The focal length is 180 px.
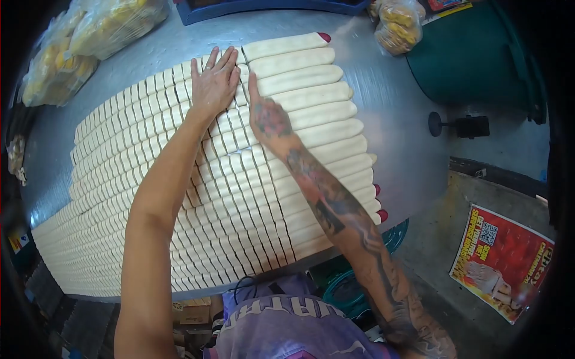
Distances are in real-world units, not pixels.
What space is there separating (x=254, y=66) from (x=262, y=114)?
0.508 feet

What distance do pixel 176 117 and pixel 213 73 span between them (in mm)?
133

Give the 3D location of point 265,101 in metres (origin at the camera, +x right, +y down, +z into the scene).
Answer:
(-0.029, -0.166, 0.350)

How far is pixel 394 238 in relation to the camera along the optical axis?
104.8 cm

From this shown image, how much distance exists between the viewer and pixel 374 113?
0.50 metres

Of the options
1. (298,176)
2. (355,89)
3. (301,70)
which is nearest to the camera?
(298,176)

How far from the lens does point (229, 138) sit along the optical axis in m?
0.41

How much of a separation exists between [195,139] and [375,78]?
55.6cm

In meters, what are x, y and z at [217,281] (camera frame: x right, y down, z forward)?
(-0.194, 0.311, 0.493)

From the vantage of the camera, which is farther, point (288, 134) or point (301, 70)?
point (301, 70)

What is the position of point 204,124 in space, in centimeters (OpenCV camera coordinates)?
(-14.7, -11.5, 32.8)

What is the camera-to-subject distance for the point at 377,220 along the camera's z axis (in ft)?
1.84

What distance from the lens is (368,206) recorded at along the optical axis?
54.0 cm

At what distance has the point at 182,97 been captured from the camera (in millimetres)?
357

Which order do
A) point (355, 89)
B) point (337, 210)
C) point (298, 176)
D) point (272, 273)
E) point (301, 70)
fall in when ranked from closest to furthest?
1. point (337, 210)
2. point (298, 176)
3. point (301, 70)
4. point (355, 89)
5. point (272, 273)

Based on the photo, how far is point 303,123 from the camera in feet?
1.49

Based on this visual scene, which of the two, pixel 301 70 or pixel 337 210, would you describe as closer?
pixel 337 210

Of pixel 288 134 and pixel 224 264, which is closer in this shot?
pixel 288 134

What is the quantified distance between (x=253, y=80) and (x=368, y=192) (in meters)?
0.45

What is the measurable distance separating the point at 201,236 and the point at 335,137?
44.6cm

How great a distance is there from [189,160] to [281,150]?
16.7 centimetres

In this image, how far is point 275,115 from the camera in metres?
0.35

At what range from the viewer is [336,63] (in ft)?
1.44
